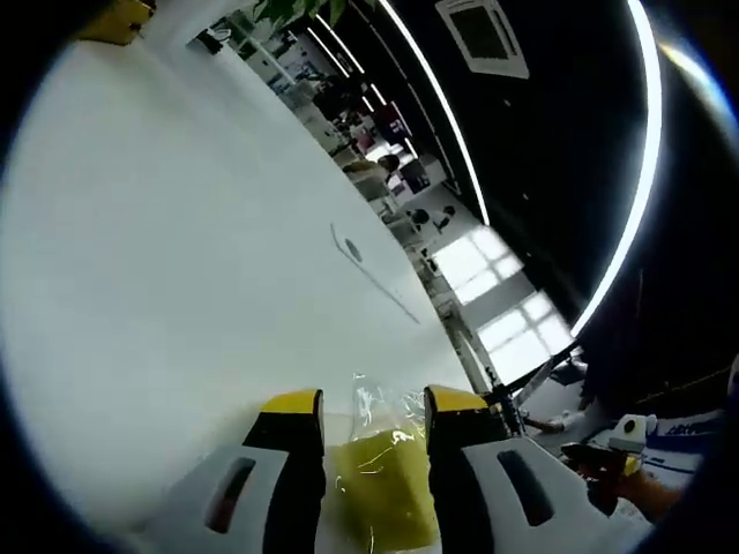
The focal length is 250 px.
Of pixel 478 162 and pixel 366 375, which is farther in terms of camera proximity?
pixel 478 162

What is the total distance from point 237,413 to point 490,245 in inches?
242.27

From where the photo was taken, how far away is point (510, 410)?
710 mm

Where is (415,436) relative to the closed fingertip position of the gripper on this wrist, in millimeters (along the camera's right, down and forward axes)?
(24, 33, -17)

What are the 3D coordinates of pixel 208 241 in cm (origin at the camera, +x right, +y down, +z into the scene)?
(-9.3, -2.0, 11.3)

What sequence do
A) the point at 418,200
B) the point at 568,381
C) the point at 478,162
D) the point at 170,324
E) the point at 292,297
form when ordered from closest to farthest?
1. the point at 170,324
2. the point at 292,297
3. the point at 568,381
4. the point at 478,162
5. the point at 418,200

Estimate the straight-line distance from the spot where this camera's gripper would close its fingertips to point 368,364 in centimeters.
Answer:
9.0

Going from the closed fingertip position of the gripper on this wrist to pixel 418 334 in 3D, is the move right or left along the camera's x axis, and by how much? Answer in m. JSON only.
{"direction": "right", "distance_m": 0.087}

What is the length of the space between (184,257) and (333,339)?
0.121 m

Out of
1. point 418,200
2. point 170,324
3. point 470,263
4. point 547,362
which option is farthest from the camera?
point 418,200

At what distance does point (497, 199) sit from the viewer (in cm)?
446.2

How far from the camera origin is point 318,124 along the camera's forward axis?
2169 mm

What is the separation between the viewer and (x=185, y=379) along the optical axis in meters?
0.065

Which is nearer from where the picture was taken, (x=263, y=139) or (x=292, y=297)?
(x=292, y=297)

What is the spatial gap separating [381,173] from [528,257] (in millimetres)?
4012

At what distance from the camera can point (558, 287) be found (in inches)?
152.18

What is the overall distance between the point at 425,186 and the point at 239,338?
3.952m

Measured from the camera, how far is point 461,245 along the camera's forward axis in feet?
19.004

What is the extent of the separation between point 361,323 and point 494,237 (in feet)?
20.090

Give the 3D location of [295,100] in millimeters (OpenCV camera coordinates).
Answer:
(-872, -1932, 2068)

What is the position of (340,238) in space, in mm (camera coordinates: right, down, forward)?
(-49, -55, 343)

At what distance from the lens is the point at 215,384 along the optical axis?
76 mm

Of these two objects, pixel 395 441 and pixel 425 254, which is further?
pixel 425 254

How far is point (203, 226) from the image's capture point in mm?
114

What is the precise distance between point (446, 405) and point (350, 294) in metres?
0.190

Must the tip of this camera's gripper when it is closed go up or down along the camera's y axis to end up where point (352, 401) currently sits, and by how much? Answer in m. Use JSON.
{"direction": "down", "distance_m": 0.035}

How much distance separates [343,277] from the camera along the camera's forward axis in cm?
27.6
